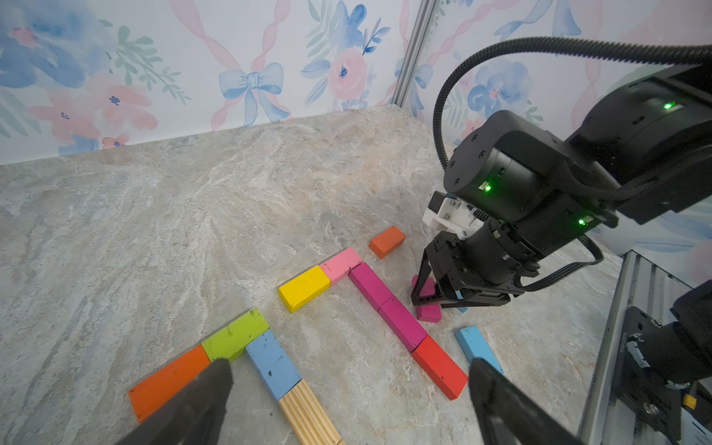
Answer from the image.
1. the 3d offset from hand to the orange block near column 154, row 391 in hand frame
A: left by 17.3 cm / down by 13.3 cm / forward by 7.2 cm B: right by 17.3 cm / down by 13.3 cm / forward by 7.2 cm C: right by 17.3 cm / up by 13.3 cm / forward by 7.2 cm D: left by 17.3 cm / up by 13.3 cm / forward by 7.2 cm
A
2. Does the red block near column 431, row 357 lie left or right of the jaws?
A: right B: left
A
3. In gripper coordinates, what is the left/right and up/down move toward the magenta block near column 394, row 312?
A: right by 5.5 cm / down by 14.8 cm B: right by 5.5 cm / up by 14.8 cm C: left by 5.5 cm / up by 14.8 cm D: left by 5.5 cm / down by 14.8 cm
A
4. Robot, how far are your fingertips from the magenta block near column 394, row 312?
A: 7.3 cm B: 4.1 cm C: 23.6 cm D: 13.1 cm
C
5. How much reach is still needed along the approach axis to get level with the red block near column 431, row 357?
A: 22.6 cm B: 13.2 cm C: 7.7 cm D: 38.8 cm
B
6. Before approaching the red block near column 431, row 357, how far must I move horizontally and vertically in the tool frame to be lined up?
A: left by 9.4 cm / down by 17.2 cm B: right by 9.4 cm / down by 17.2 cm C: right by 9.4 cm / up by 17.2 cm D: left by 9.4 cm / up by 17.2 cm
B
